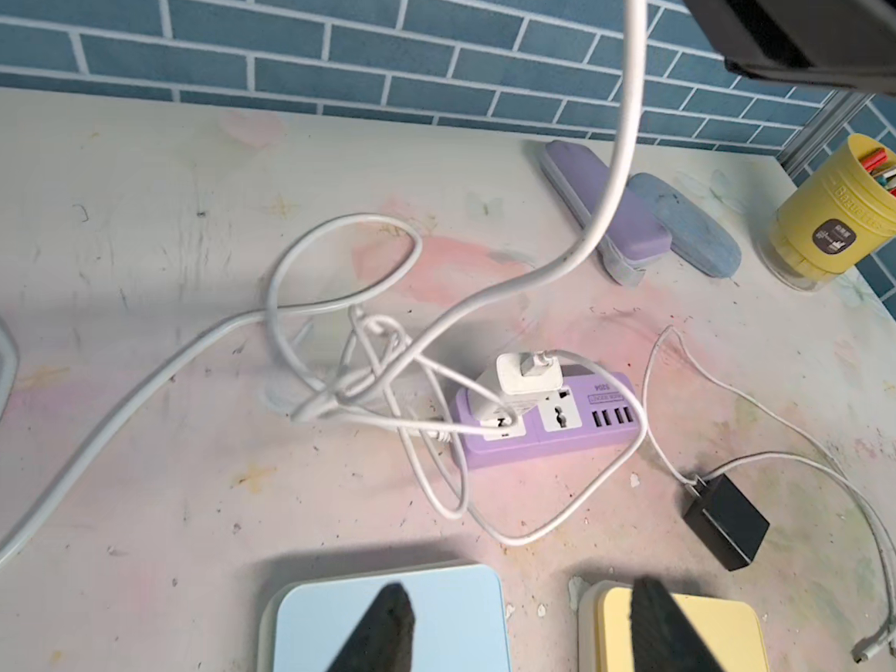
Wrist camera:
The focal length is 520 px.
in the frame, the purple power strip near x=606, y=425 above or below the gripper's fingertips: Above
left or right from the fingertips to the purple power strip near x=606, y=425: Right
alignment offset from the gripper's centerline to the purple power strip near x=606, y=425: 0.068 metres to the right; 0.183 metres down
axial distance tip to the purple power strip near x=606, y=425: 0.256 metres
